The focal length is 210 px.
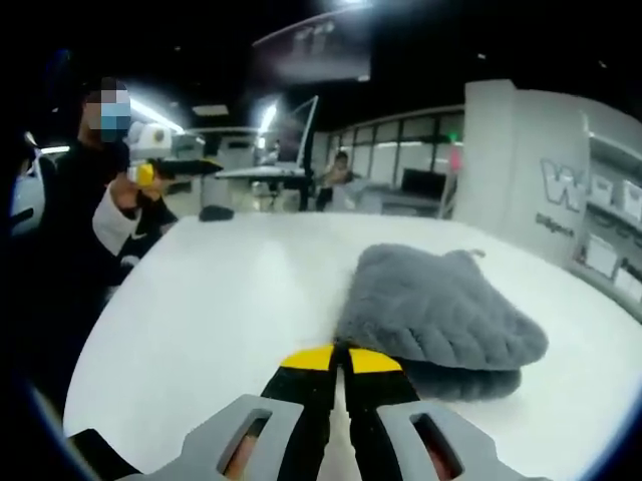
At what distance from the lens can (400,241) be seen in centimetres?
51.3

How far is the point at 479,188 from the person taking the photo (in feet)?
7.339

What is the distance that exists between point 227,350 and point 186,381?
0.048 m

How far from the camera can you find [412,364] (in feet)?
0.499

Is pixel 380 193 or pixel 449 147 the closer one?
pixel 380 193

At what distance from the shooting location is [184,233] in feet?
1.262

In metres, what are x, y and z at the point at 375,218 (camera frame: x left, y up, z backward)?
(-0.153, 0.109, -0.752)

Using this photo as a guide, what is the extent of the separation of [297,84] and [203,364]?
30.47 inches

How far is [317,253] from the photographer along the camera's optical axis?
0.375 meters

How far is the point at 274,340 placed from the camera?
171 mm

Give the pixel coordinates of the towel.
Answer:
[441,311]

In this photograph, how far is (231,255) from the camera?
0.324 m

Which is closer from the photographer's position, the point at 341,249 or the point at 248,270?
the point at 248,270

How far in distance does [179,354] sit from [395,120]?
5.024 m

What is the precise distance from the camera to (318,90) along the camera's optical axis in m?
0.548

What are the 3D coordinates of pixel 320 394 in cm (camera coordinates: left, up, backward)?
(0.5, -5.5, -6.7)

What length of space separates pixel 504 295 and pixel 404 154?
436.6 cm

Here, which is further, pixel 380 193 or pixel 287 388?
pixel 380 193
